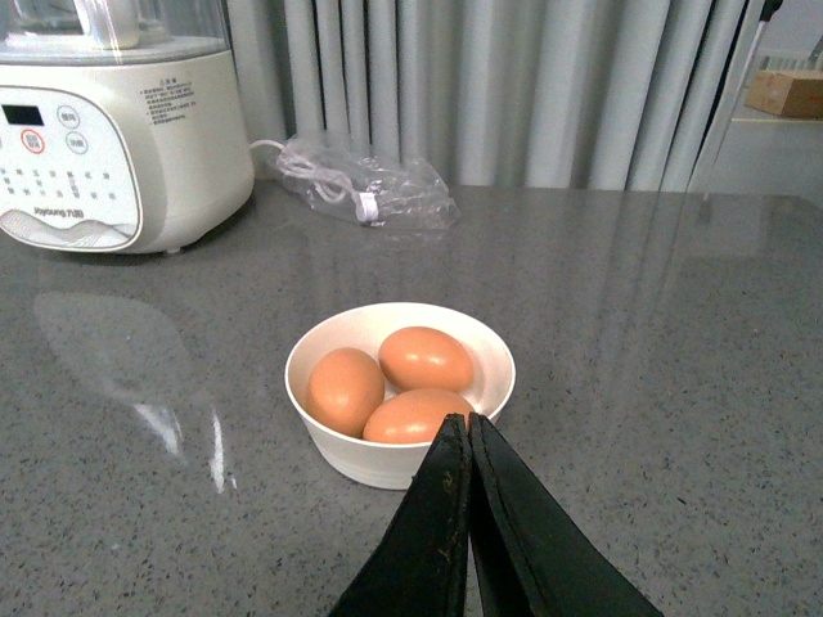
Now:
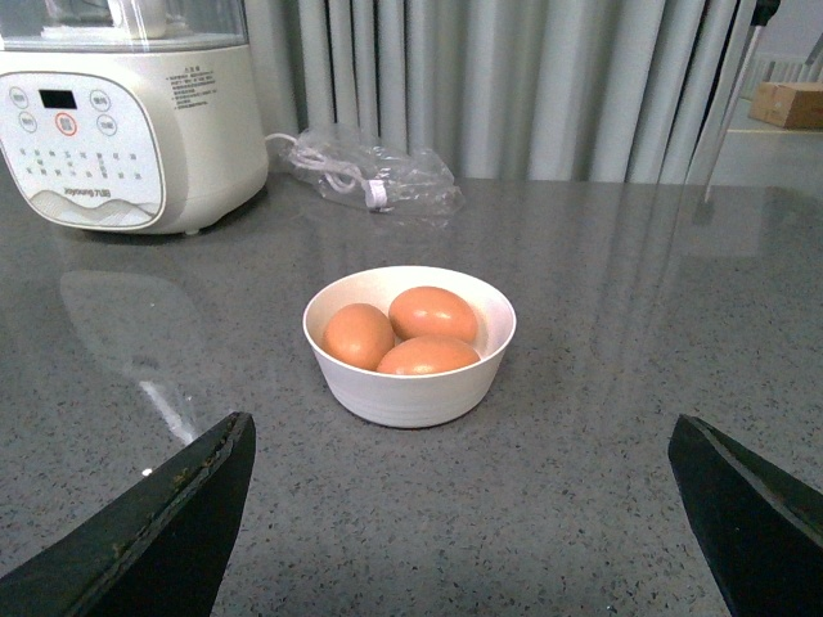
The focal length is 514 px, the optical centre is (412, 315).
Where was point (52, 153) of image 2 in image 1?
[19, 172]
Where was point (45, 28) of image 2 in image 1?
[9, 36]
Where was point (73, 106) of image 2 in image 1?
[40, 122]
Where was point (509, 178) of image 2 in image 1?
[506, 184]
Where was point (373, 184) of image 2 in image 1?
[364, 197]
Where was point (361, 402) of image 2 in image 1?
[349, 466]
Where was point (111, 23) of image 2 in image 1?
[80, 31]
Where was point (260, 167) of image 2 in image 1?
[245, 180]
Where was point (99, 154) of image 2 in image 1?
[70, 173]
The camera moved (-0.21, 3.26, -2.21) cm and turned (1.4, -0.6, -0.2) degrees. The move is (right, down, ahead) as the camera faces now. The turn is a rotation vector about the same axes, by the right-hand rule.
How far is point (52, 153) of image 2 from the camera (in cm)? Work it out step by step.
Match in image 1: (19, 172)
Lens distortion: small
With the camera's turn undone = (19, 172) rotated by (-1.4, 0.6, 0.2) degrees = (30, 185)
Shift in y = 185 − 153 = 32 px
Pixels from centre = 185 − 315 = -130 px
Depth = (focal length × move down − pixels from centre × move ahead) ÷ shift = (514 × 3.26 − (-130) × (-2.21)) ÷ 32 = (1675.64 − 287.3) ÷ 32 = 1388.34 ÷ 32 = 43.4 cm
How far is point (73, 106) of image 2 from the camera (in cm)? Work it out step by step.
Match in image 1: (40, 122)
Lens distortion: small
With the camera's turn undone = (40, 122) rotated by (-1.4, 0.6, 0.2) degrees = (52, 136)
Shift in y = 136 − 106 = 30 px
Pixels from centre = 136 − 315 = -179 px
Depth = (focal length × move down − pixels from centre × move ahead) ÷ shift = (514 × 3.26 − (-179) × (-2.21)) ÷ 30 = (1675.64 − 395.59) ÷ 30 = 1280.05 ÷ 30 = 42.7 cm
